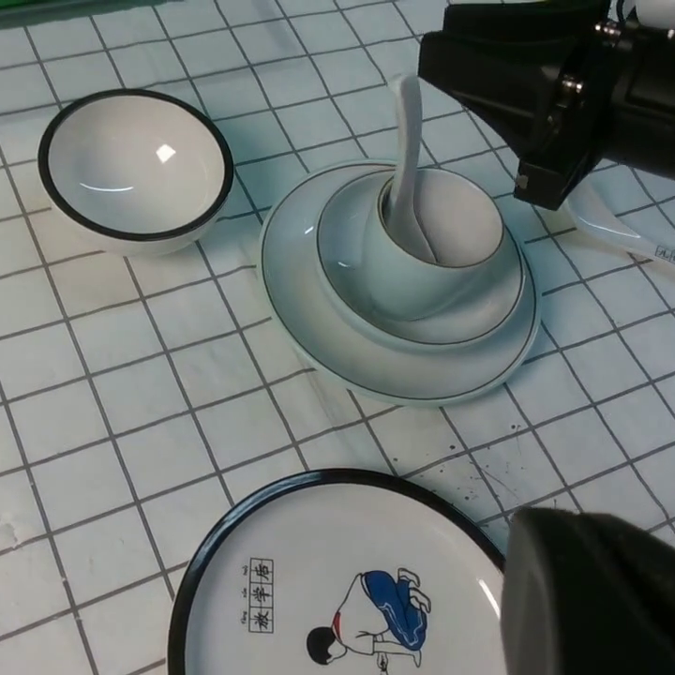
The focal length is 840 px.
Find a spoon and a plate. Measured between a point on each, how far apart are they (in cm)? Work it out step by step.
Spoon: pixel (403, 226), depth ~ 47.4 cm
Plate: pixel (340, 584), depth ~ 44.5 cm
Offset in the image plane ~ 19.6 cm
Depth offset = 47.4 - 44.5 = 2.9 cm
Straight-line distance = sqrt(offset in the image plane**2 + depth offset**2) = sqrt(19.6**2 + 2.9**2) = 19.8 cm
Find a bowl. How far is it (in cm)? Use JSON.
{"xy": [136, 165], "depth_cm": 53.0}
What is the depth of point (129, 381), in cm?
48.7
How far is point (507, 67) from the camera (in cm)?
38.5
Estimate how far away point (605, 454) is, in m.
0.519
